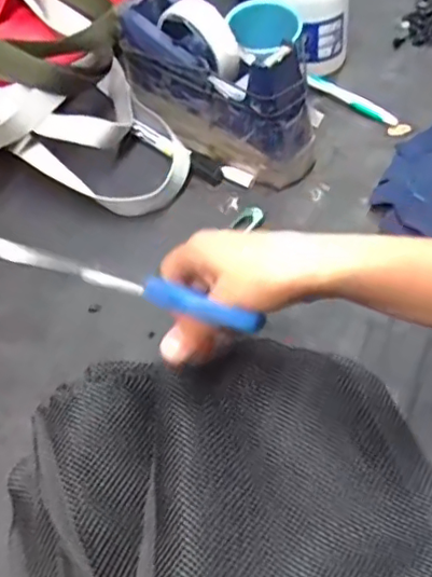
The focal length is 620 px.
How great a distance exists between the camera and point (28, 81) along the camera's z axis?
592mm

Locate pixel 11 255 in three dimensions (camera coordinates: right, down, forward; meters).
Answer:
(-0.126, -0.020, 0.392)

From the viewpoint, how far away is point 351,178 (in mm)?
569

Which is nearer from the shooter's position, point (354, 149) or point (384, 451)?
point (384, 451)

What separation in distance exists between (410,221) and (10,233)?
1.180 feet

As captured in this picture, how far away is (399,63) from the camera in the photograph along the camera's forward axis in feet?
2.21

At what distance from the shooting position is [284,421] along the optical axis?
419 mm

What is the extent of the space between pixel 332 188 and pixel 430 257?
0.748 ft

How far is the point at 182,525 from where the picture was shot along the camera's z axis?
0.36m

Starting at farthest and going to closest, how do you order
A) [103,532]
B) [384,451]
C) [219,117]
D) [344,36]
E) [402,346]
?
[344,36] > [219,117] > [402,346] > [384,451] > [103,532]

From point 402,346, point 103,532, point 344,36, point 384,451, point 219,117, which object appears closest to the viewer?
point 103,532

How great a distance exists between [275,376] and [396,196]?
208 millimetres

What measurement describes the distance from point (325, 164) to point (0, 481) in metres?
0.39

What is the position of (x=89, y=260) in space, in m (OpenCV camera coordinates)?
(-0.114, -0.025, 0.572)

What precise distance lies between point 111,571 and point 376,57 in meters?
0.58

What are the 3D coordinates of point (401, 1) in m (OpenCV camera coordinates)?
(0.266, -0.411, 0.885)

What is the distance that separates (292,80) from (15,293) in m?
0.29

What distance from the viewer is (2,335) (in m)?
0.52

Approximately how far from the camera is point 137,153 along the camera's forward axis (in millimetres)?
626

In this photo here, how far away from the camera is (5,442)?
1.502 feet

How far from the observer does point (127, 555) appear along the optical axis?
0.34 m

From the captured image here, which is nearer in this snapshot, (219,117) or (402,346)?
(402,346)

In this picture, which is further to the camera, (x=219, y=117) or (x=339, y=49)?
(x=339, y=49)
